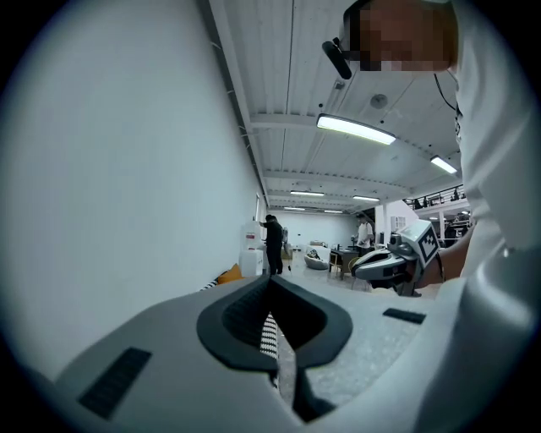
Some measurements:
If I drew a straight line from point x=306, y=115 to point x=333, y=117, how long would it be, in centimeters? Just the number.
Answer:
53.6
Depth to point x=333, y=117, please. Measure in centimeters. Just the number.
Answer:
124.6
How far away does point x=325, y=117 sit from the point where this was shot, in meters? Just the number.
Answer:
1.253
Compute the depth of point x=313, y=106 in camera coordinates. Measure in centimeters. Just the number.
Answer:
144.6
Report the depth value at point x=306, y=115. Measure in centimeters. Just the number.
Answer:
161.4
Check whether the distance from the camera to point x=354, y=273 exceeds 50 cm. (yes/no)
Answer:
No.
